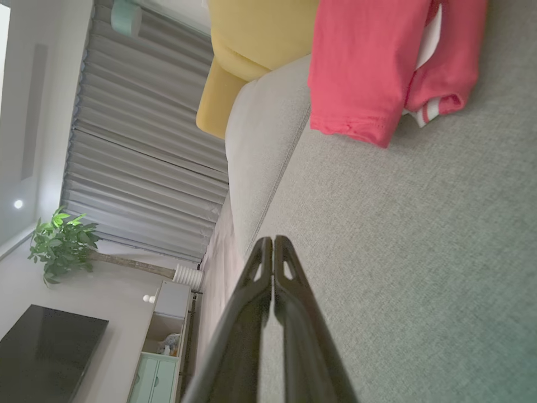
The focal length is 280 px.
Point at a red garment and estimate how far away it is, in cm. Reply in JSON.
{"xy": [370, 62], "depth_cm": 18.8}
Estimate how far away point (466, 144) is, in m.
0.144
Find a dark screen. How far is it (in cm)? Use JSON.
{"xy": [34, 346], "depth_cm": 220.3}
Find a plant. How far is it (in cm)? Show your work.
Pixel: (60, 240)
Edge pixels: (55, 283), (70, 215)
Apparent span = √((70 - 55)² + (283 - 215)²) = 70 px
Actual span ≈ 77.8 cm
Depth = focal length · actual span / apparent span = 280 · 77.8 / 70 = 311.2 cm
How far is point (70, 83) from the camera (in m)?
3.019
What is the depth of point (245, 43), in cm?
109.3
